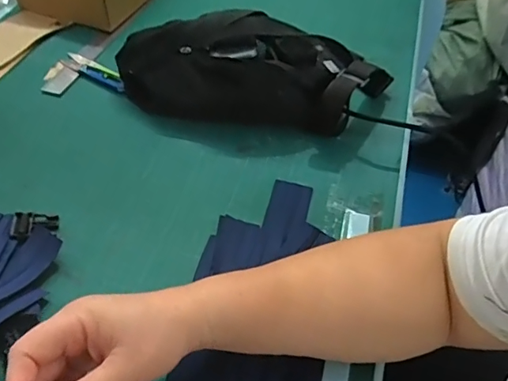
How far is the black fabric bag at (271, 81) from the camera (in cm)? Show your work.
Opposite edges: (118, 51), (390, 84)
Real size ≈ 32.6 cm
Size in the image = √((390 − 118)² + (84 − 51)²) = 274 px
Focal length ≈ 470 px
Depth = focal length × real size / size in the image = 470 × 32.6 / 274 = 55.9 cm
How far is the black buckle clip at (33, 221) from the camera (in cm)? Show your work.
Opposite edges: (11, 227), (58, 227)
Real size ≈ 4.6 cm
Size in the image = 58 − 11 = 47 px
Depth = focal length × real size / size in the image = 470 × 4.6 / 47 = 46.0 cm
